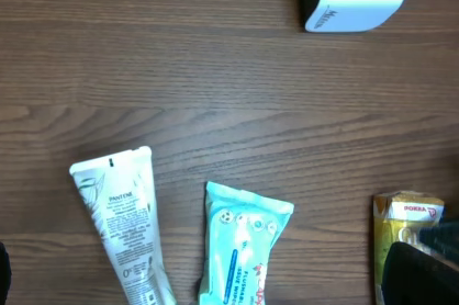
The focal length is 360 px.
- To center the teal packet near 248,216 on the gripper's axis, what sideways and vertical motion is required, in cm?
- Right by 5.7 cm, then down by 15.0 cm
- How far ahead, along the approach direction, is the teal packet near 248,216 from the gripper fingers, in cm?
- ~20.5 cm
